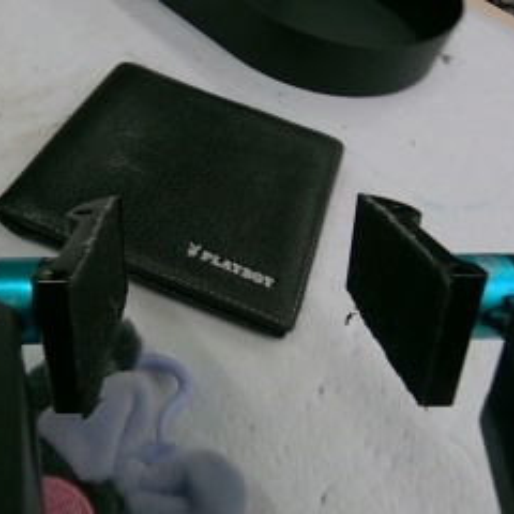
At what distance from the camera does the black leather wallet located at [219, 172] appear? 18.7 cm
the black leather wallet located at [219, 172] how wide 11.1 cm
